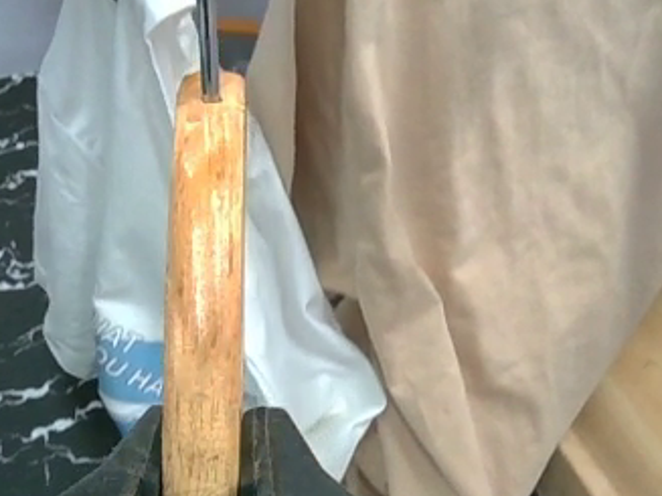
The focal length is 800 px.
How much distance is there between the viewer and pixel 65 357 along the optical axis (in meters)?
0.530

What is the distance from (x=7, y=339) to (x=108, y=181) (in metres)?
0.225

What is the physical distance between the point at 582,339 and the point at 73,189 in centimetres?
29.8

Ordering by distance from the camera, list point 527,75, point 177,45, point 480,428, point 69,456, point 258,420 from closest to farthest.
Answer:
point 258,420, point 177,45, point 527,75, point 480,428, point 69,456

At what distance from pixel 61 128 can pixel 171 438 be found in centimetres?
33.2

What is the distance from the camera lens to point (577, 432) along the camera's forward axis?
0.559 metres

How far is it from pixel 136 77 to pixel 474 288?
204mm

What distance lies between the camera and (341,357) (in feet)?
1.466

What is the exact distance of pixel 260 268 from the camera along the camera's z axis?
1.314 feet

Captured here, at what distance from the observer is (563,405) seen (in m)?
0.473

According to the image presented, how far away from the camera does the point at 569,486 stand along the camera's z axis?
0.493 m

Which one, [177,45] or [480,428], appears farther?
[480,428]

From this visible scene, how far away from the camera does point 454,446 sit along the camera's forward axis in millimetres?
423

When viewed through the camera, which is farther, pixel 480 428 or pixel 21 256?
pixel 21 256

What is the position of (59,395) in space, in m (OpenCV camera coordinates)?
(-0.190, 0.103, 0.537)

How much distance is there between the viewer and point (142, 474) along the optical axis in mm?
100

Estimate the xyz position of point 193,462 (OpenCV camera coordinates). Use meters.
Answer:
(-0.018, 0.029, 0.103)

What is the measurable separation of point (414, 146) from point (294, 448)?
28.0cm

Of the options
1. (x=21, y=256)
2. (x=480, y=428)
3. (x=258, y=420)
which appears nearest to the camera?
(x=258, y=420)

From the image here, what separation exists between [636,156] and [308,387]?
0.224 metres

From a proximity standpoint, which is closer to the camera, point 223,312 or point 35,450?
point 223,312

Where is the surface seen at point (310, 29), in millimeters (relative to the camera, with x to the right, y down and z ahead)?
(-9, -92, 349)

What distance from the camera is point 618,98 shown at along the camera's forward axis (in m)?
0.439
